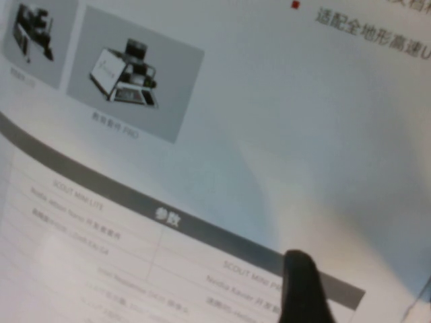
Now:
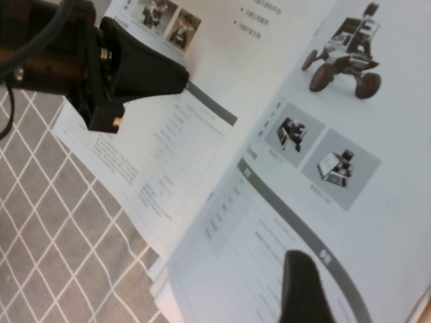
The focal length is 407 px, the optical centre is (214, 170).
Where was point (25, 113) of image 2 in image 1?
out of view
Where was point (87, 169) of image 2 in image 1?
out of view
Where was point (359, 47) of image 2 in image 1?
out of view
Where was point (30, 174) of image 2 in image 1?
out of view
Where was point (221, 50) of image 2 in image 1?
out of view
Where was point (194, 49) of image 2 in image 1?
out of view
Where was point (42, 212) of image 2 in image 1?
out of view
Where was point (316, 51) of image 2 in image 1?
out of view
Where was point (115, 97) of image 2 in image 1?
out of view
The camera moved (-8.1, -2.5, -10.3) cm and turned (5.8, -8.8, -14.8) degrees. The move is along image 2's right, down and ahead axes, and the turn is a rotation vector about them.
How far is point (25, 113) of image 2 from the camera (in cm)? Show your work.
In image 1: out of view, so can't triangulate
Depth by eye ≈ 48.3 cm
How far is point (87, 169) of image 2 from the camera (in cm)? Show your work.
In image 1: out of view, so can't triangulate
Depth by eye ≈ 41.8 cm
